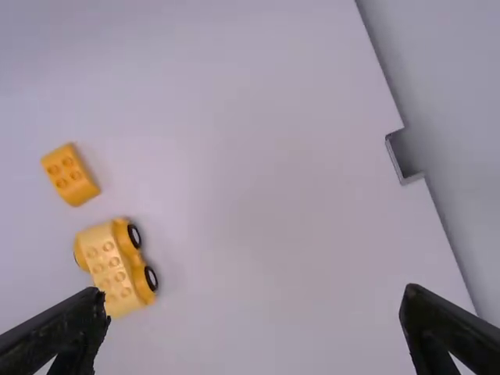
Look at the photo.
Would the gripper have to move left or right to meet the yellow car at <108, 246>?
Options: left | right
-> left
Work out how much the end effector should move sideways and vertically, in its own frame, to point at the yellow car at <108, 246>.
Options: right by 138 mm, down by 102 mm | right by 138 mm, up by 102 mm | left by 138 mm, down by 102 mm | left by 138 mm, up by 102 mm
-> left by 138 mm, down by 102 mm
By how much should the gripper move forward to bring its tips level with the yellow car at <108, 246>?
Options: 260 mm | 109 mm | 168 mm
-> 168 mm
